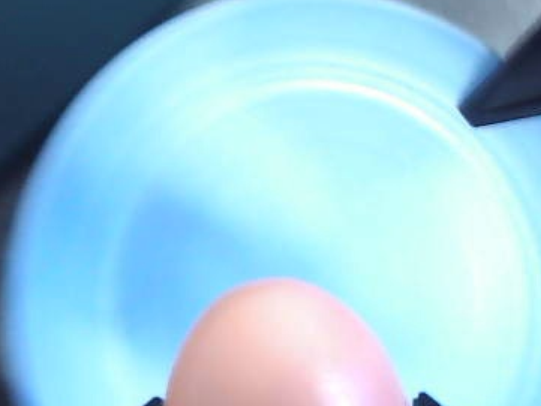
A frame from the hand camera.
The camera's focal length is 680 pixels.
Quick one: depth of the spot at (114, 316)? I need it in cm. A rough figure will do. 25
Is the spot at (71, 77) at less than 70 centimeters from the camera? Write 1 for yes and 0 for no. 1
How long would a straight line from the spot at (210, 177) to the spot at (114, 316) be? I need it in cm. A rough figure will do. 7
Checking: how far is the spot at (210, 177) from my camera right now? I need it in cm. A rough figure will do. 28
